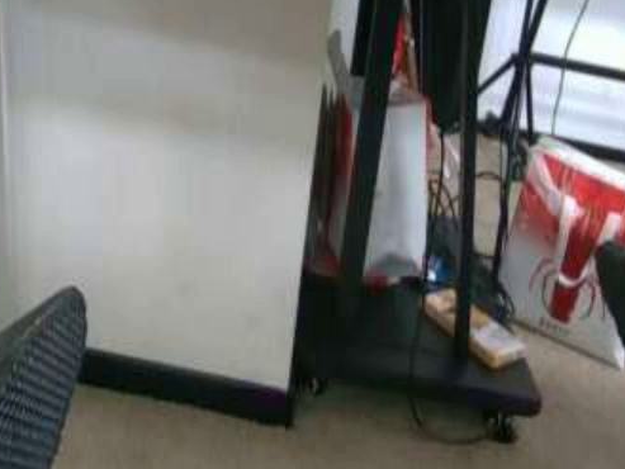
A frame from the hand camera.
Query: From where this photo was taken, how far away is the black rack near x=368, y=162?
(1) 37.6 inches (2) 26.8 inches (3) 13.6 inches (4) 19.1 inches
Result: (1)
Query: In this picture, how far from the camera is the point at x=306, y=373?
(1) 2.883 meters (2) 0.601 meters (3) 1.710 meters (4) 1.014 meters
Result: (4)
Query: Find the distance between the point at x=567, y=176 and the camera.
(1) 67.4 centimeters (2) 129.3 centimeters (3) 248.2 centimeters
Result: (2)
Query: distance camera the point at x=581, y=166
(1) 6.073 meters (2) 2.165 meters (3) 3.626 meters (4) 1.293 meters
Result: (4)
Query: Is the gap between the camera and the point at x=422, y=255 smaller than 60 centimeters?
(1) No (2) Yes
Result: (1)
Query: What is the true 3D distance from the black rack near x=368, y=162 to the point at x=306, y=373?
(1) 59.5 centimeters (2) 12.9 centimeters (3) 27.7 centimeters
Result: (3)
